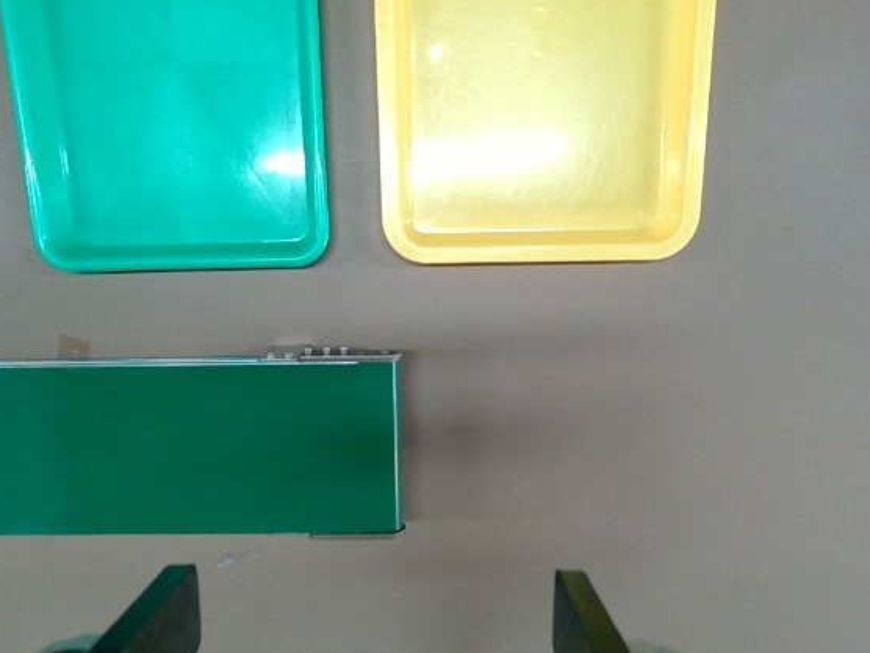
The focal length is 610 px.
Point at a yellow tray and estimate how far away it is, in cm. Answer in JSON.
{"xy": [545, 107], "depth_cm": 50.9}
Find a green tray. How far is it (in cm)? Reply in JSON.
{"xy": [169, 104], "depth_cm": 51.2}
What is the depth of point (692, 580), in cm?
60.4
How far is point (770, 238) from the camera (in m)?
0.532
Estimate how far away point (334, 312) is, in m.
0.550
